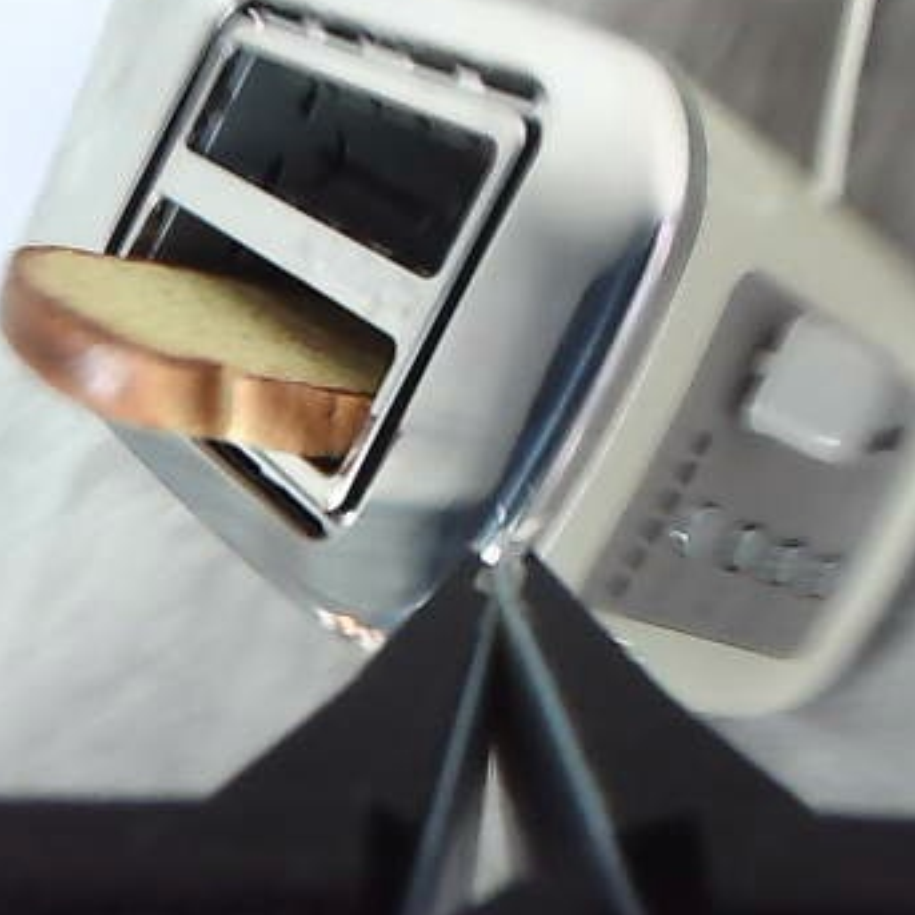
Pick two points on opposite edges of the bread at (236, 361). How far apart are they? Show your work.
Real span ≈ 9.9 cm
Endpoints: (1, 314), (375, 389)
Apparent span = √((375 − 1)² + (389 − 314)²) = 381 px
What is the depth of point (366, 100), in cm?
31.9
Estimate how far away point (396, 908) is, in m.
0.070
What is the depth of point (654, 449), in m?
0.259
